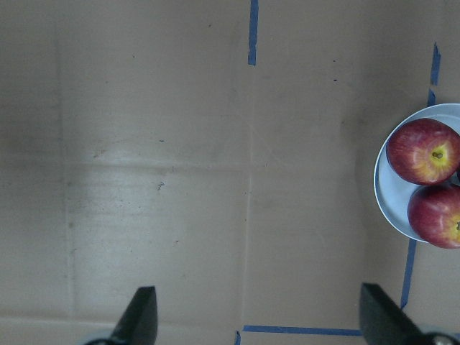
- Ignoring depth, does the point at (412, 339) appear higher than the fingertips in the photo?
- No
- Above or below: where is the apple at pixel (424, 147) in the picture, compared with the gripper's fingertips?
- Above
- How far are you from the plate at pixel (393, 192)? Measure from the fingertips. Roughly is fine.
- 0.36 meters
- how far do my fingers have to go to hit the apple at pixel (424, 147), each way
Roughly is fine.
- Right by 0.20 meters, up by 0.07 meters and forward by 0.22 meters
